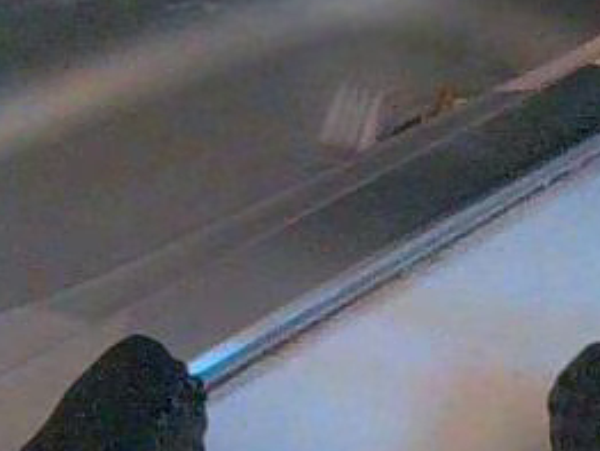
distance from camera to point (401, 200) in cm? Depth: 14.9cm.
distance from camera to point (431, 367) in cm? Estimated at 12.6cm.
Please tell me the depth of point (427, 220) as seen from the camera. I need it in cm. Around 14.3cm.
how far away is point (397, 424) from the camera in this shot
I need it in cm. Around 11.8cm.
